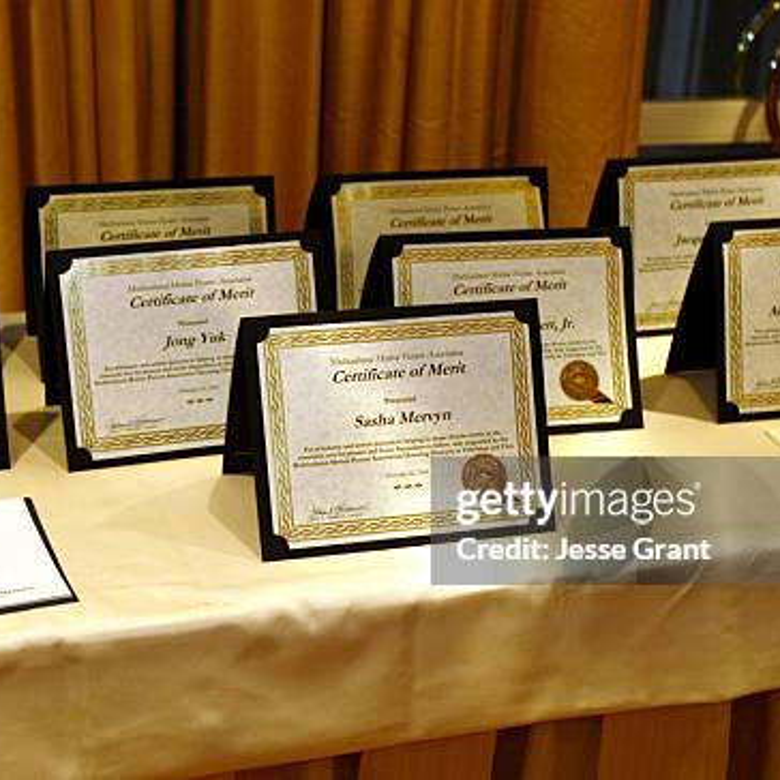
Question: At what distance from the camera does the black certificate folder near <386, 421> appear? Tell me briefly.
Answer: 2.02 metres.

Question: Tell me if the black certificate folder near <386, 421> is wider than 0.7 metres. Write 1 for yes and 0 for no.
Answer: 0

